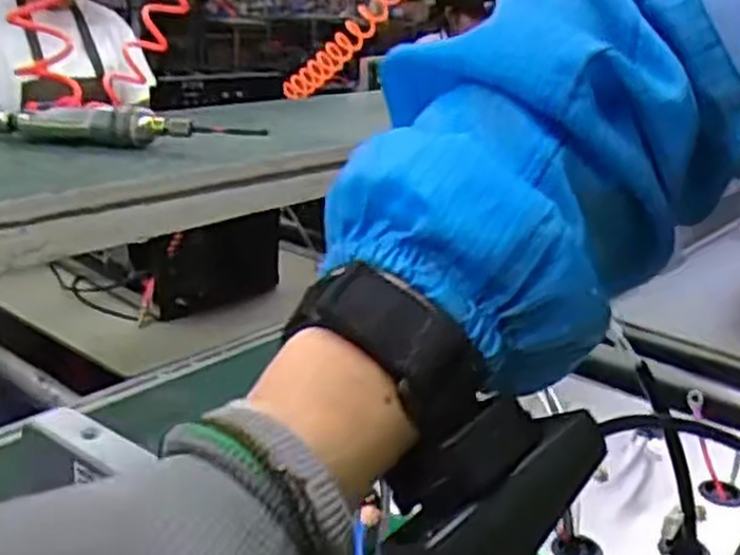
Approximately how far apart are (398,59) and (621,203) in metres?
0.09

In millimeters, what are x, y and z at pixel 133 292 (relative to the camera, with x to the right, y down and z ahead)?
(-412, 27, 1416)

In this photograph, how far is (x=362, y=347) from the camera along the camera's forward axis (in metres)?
0.22

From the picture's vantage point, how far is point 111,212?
714 mm

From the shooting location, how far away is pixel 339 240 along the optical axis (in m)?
0.26

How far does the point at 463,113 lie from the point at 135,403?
3.319 feet

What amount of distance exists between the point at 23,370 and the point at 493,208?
1.13m

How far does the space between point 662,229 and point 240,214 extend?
60.4cm

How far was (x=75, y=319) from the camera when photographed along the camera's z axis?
4.395ft

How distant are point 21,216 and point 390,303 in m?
0.51

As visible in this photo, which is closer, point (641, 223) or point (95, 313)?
point (641, 223)

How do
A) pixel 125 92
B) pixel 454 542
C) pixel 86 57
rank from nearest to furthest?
pixel 454 542 → pixel 125 92 → pixel 86 57

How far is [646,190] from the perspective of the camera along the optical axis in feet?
0.89

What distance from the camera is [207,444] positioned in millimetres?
198

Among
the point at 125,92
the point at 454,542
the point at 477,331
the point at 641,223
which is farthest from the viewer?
the point at 125,92

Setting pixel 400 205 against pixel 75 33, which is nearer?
pixel 400 205

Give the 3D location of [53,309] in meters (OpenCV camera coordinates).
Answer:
(-0.519, 0.053, 1.331)

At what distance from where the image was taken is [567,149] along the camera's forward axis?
0.25m

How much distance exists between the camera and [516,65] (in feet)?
0.83

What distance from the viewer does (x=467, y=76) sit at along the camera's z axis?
0.27 meters

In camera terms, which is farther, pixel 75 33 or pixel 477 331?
pixel 75 33

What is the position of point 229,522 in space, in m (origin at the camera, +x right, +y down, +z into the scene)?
(-0.032, 0.056, 0.185)

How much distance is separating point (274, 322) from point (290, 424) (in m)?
1.27
